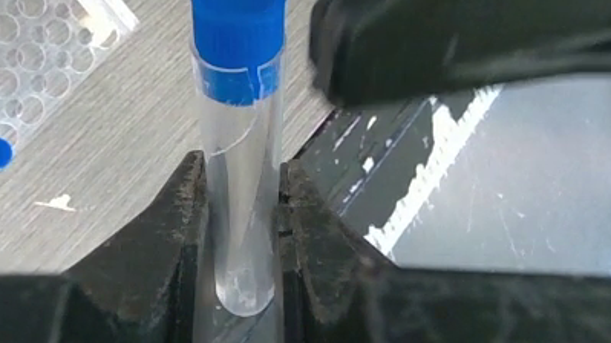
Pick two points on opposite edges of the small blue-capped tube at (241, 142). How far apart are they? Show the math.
Physical span ≈ 1.2 cm
Opposite edges: (202, 142), (280, 142)
Span in pixels = 280 - 202 = 78 px
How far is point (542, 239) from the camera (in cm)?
69.6
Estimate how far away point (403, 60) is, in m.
0.068
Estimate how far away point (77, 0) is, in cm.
35.5
